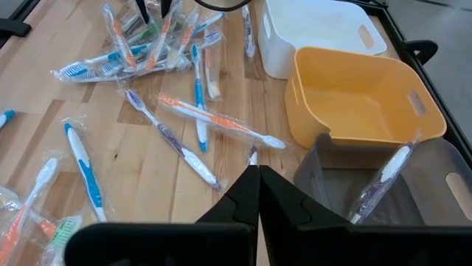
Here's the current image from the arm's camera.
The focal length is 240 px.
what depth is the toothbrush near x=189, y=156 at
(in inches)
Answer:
It's roughly 11.9 inches from the lens.
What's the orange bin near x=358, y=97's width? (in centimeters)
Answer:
About 21.0 centimeters across.
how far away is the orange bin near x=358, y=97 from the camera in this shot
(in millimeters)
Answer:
427 millimeters or so.
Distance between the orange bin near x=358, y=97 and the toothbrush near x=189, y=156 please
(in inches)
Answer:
Approximately 12.5 inches.
